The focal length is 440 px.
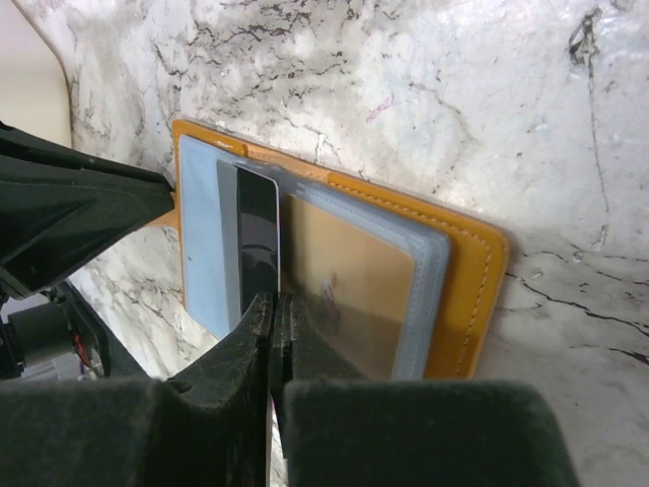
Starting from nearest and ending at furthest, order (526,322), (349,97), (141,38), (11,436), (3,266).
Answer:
(11,436) → (526,322) → (349,97) → (3,266) → (141,38)

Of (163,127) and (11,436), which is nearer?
(11,436)

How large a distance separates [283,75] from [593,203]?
0.099m

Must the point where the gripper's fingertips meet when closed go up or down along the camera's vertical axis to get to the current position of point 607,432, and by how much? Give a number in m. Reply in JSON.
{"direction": "down", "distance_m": 0.022}

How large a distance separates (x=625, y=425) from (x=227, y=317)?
0.142 metres

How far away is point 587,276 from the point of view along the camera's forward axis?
3.70 inches

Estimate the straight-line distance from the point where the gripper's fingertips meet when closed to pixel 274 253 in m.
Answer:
0.016

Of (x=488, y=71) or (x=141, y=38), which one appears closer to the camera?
(x=488, y=71)

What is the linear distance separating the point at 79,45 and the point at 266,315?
0.850ft

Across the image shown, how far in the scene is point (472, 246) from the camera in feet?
0.356

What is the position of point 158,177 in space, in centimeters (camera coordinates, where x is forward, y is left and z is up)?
(22.2, 8.6, 3.4)

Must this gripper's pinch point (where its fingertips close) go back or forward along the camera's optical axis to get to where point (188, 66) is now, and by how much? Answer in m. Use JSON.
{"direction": "forward", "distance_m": 0.038}

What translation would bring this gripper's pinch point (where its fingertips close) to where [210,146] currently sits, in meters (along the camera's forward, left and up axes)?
(0.025, 0.031, 0.058)

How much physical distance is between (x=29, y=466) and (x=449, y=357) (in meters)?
0.108

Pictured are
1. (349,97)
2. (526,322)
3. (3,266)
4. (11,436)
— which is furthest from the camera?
(3,266)

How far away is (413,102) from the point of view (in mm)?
113

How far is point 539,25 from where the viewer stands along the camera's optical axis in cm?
8.9

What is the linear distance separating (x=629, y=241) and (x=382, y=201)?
0.191 feet

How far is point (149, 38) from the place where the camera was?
20.5 cm

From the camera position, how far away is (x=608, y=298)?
9.2cm

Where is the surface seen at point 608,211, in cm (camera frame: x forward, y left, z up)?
(8.8, -5.5, 0.6)

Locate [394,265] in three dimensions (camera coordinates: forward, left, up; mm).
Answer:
(120, -19, -6)

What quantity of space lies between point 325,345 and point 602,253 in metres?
0.060

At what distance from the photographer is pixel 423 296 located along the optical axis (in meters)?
0.116

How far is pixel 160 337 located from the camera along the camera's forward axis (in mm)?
302

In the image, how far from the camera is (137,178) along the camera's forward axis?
211 millimetres

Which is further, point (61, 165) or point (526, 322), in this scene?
point (61, 165)
